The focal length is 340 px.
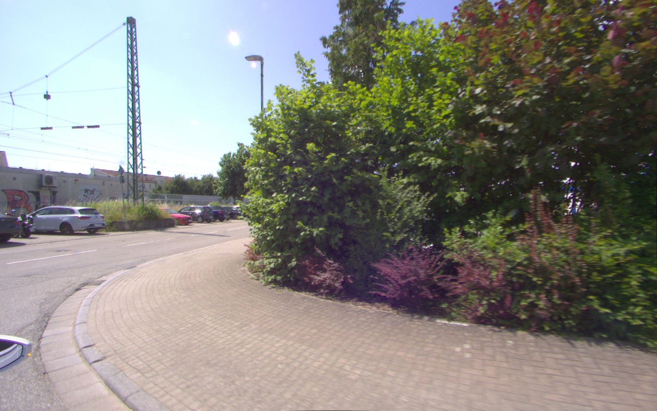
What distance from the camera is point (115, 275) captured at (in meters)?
7.62

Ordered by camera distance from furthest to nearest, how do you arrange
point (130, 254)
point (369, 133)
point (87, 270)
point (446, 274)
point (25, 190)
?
point (25, 190) → point (130, 254) → point (87, 270) → point (446, 274) → point (369, 133)

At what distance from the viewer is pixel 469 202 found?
6.12m

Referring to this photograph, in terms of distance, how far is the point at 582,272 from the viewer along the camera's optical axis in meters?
3.49

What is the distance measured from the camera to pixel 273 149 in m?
6.79

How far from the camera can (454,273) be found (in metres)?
7.24

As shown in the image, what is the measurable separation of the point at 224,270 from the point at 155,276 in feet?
4.75

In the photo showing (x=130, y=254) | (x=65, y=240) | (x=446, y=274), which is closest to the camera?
(x=446, y=274)

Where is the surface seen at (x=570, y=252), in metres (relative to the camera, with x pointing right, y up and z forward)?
(2.71, -0.44, 3.76)

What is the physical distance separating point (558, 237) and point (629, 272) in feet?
2.28

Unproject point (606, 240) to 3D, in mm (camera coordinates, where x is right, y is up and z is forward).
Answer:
(2805, -281, 3394)

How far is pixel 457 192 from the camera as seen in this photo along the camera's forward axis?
17.1ft

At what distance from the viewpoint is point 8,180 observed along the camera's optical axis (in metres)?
19.5

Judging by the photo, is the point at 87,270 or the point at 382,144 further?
the point at 87,270

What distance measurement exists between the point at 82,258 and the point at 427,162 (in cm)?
1055

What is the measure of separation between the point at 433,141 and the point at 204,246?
1081cm

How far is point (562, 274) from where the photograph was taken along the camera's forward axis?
3508 millimetres

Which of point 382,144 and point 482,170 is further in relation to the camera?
point 382,144

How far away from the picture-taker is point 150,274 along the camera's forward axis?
7645 mm

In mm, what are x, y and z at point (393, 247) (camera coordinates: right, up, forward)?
(976, -519, 5090)

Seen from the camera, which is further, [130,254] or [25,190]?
[25,190]

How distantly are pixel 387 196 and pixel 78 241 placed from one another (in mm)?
14798

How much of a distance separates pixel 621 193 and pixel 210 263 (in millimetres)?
8438
